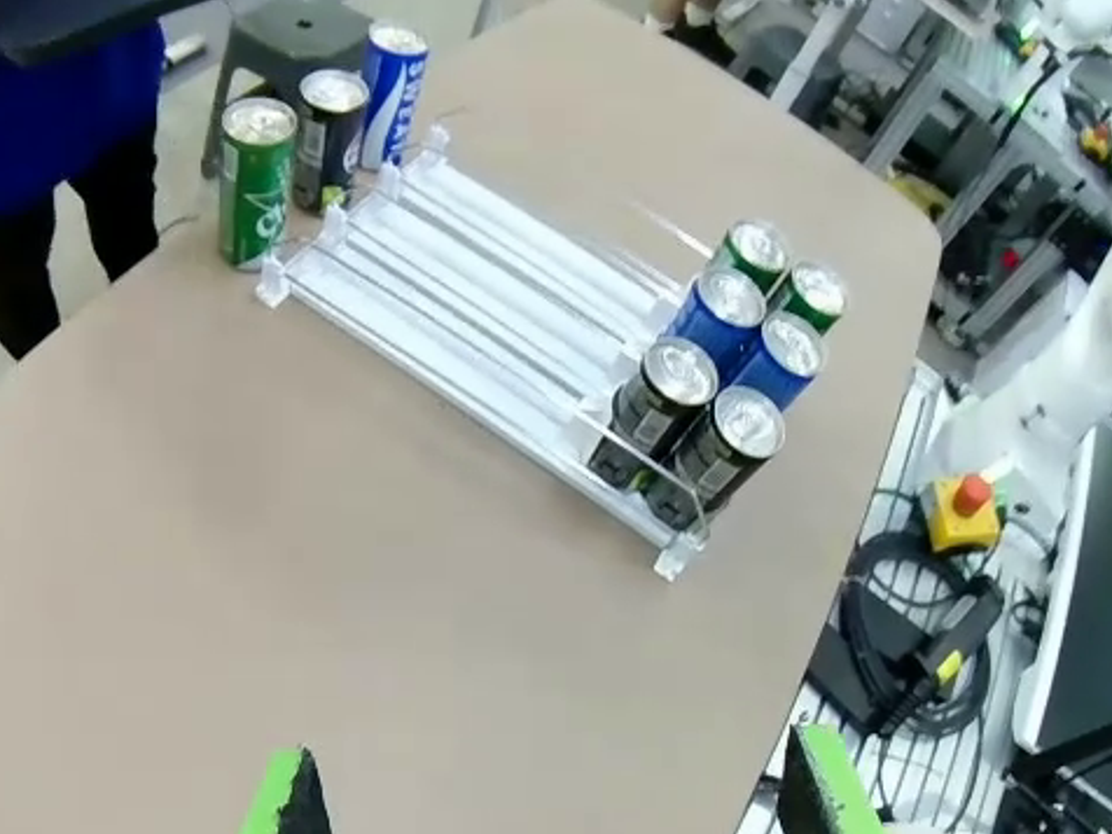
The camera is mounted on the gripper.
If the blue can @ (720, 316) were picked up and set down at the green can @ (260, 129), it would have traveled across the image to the left.
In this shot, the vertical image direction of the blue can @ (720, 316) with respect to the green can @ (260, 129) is down.
